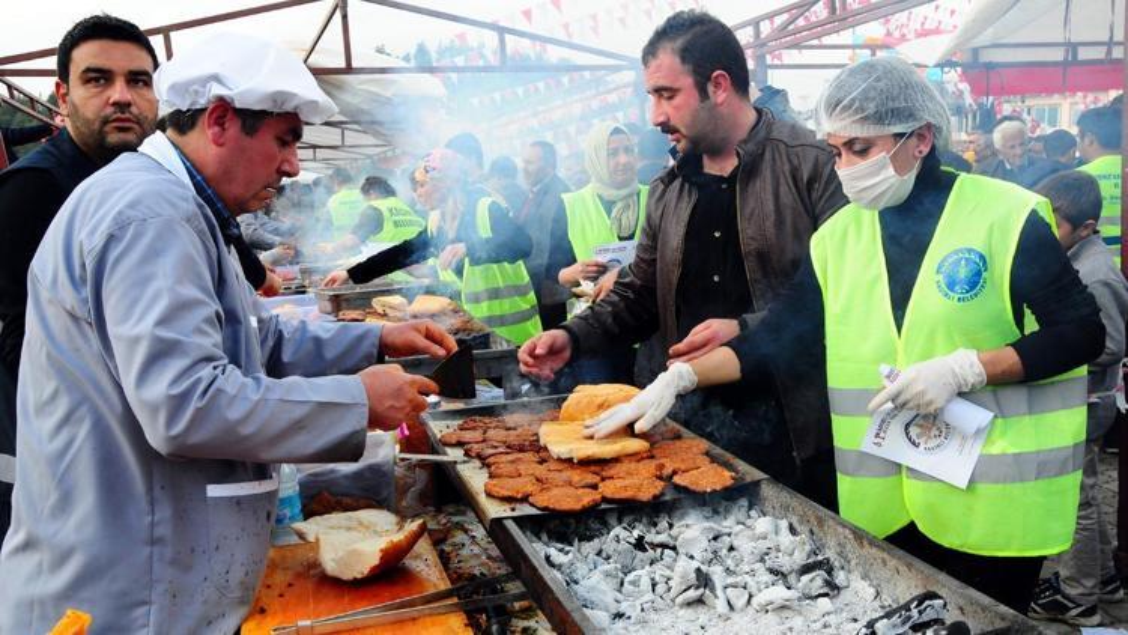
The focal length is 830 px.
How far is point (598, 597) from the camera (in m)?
2.117
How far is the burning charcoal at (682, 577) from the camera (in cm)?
215.2
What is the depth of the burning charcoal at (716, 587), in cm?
210.4
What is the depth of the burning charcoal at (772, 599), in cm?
202.1
